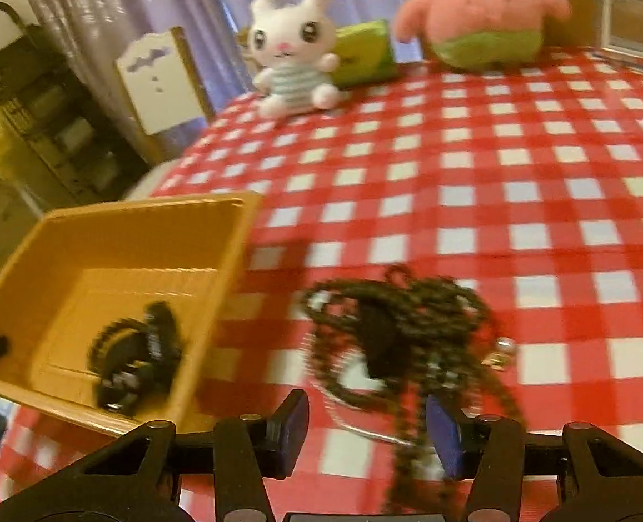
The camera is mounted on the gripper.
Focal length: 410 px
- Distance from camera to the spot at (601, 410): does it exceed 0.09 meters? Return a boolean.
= True
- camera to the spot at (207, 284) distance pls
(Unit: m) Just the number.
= 0.360
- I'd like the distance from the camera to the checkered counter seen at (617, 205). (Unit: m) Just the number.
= 0.263
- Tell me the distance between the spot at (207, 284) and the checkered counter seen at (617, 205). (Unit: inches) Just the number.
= 13.7
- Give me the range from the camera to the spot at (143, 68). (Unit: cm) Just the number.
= 138.8
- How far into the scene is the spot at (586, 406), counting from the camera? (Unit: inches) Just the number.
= 6.9
